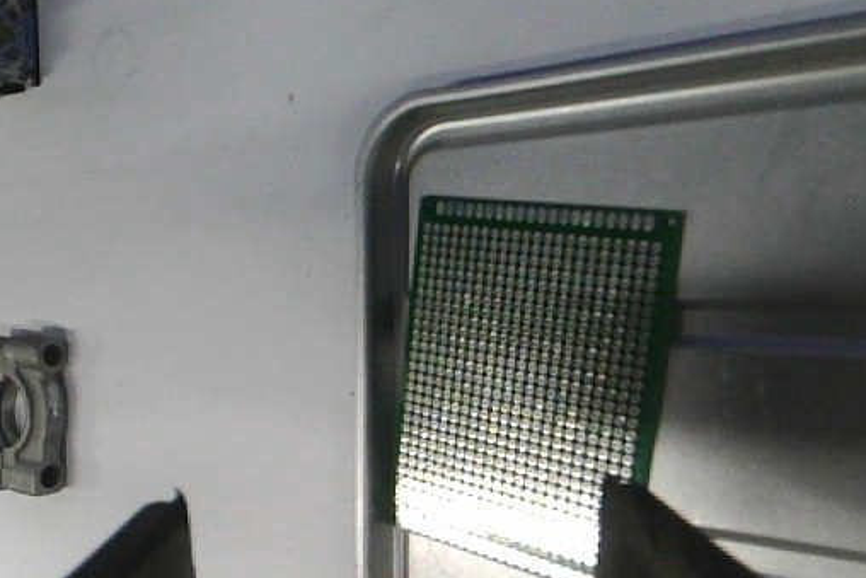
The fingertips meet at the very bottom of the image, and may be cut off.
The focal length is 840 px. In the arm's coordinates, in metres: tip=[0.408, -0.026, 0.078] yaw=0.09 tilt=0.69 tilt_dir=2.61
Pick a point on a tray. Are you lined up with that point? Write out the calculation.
Tray: at (781, 133)
Going straight down, the gripper lands at: (585, 482)
Error right in the picture ≈ 0.039 m
Error up in the picture ≈ 0.067 m
Picture right, in the arm's axes = (cos(yaw), sin(yaw)) = (cos(0.09), sin(0.09)) = (0.996, 0.090)
Picture up, in the arm's axes = (-sin(yaw), cos(yaw)) = (-0.090, 0.996)
Move = error right × picture right + error up × picture up = 0.039 × (0.996, 0.090) + 0.067 × (-0.090, 0.996) = (0.033, 0.070) m
Target = tip + move = (0.408, -0.026) + (0.033, 0.070) = (0.441, 0.044) m
Length of the move = √(0.033² + 0.070²) = 0.077 m
Lined up (within 0.02 m)? 0.077 ≥ 0.02, so no
